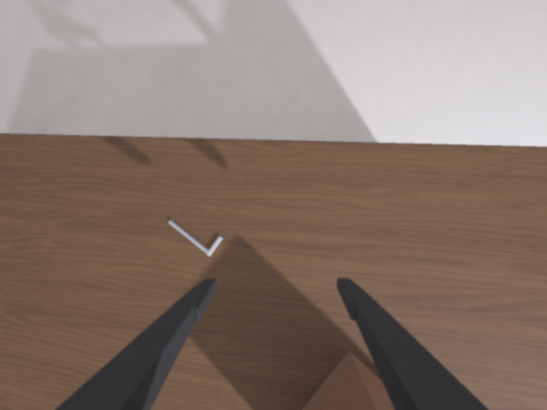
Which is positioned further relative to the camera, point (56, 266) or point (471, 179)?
point (56, 266)

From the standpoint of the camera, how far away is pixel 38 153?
28.3 centimetres

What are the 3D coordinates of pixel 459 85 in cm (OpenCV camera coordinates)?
(95.7, -61.4, 111.1)

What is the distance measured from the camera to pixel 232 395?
205 mm

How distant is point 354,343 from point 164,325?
18.0 centimetres

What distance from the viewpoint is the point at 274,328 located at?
211mm

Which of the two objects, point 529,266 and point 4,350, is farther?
point 4,350

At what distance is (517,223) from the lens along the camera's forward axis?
0.201 m

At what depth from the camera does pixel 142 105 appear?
1334 millimetres

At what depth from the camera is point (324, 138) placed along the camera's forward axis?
1.151m

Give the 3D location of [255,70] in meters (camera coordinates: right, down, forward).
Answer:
(-0.109, -0.797, 1.278)

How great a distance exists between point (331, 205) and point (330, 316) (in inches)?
4.25

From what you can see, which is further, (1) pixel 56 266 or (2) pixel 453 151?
(1) pixel 56 266

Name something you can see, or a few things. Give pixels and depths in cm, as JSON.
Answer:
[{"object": "hex key", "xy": [196, 241], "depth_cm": 23.2}]

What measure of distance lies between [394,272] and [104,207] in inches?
12.87

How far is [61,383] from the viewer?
227 millimetres

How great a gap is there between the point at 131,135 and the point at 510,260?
5.302 ft

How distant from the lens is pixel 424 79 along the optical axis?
114.1 cm
